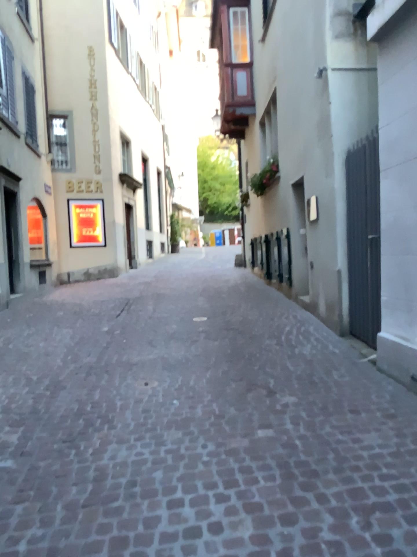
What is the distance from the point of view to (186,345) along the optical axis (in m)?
5.00

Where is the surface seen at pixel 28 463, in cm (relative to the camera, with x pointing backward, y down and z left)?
(-276, 115, 108)

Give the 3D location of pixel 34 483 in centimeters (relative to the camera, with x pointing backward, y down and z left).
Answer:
(-254, 116, 95)

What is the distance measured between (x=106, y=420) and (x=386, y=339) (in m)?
2.33

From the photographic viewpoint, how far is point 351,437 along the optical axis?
2801 mm

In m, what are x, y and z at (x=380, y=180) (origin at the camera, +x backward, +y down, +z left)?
(-3.89, -0.78, -1.46)

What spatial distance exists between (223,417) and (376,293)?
6.38 feet

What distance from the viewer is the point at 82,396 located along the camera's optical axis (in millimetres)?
3803

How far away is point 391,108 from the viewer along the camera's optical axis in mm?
3621

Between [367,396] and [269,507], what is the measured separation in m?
1.54

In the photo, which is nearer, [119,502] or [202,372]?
[119,502]

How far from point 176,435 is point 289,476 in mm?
870

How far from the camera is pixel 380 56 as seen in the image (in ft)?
12.4

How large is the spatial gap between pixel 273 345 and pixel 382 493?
278 centimetres

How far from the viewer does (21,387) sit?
3.98 meters

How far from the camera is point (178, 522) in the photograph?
2.11 m

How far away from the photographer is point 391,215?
3721 mm

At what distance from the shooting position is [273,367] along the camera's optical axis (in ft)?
13.9

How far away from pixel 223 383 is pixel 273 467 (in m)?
1.42
